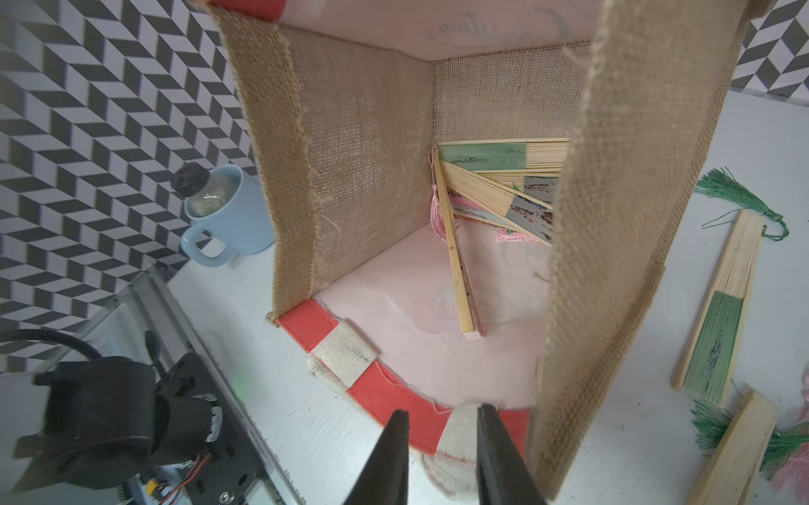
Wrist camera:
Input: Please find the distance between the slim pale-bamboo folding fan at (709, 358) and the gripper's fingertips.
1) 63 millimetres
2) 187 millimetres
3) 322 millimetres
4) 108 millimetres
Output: 3
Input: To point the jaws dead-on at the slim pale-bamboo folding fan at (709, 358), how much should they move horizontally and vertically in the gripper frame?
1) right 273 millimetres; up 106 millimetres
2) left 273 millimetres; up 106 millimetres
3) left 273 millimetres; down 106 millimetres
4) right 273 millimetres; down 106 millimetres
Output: 4
